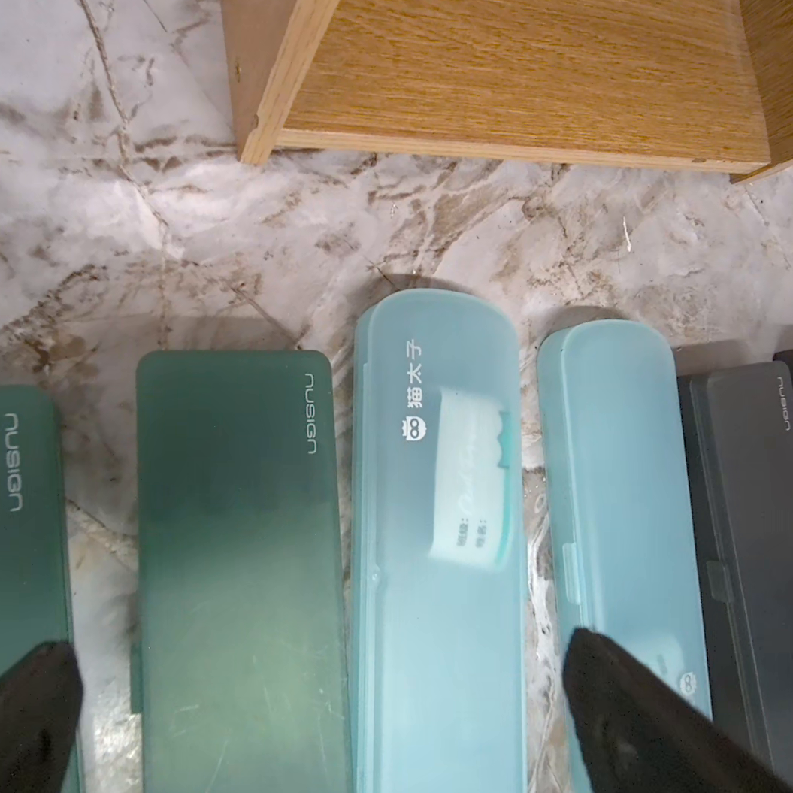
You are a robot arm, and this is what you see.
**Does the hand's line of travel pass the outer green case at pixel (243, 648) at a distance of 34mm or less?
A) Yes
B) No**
B

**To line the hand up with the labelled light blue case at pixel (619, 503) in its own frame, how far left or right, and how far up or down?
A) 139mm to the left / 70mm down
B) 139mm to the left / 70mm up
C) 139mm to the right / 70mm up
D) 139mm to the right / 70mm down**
D

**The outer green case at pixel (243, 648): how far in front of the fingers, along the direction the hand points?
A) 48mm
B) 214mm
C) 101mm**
A

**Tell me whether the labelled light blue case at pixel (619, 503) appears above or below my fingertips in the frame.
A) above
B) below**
A

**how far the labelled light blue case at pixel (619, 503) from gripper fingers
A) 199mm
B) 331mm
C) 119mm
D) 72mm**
A

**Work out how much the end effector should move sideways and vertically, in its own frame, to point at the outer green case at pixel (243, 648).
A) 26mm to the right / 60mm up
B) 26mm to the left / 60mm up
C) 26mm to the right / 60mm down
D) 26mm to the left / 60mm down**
D

